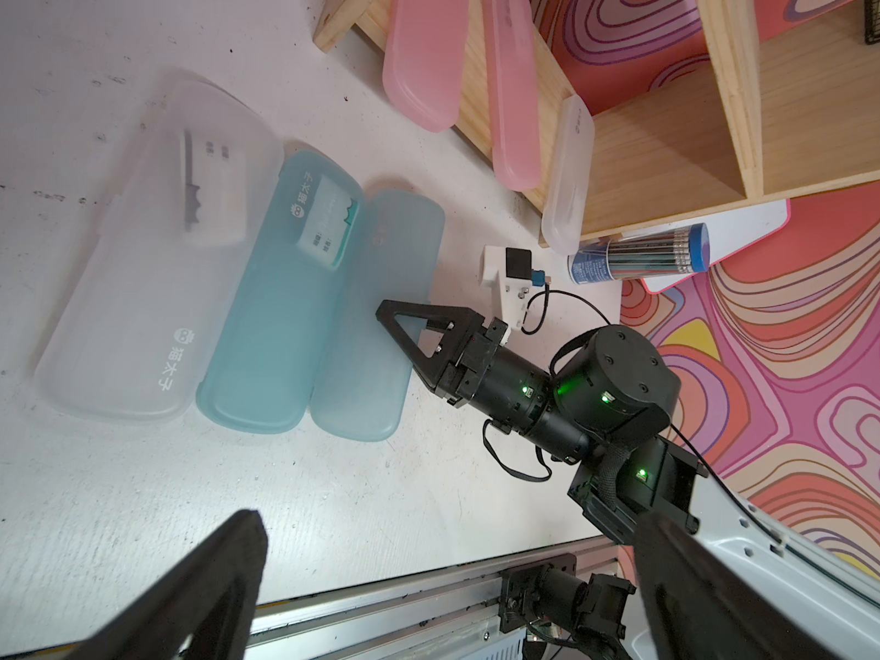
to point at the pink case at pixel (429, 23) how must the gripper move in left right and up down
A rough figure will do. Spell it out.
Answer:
left: twenty-five millimetres / up: one hundred sixty-one millimetres
